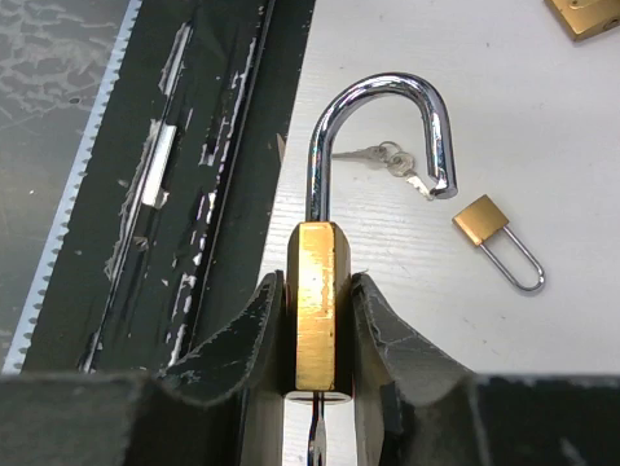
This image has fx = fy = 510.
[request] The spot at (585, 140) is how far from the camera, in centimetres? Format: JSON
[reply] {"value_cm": 36.1}
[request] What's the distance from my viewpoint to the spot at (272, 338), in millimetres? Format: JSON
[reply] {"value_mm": 98}
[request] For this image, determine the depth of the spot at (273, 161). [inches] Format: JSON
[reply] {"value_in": 15.7}
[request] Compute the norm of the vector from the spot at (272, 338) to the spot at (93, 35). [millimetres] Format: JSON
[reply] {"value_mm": 446}
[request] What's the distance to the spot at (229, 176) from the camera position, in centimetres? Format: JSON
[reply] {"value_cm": 39.9}
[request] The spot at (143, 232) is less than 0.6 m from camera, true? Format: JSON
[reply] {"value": true}
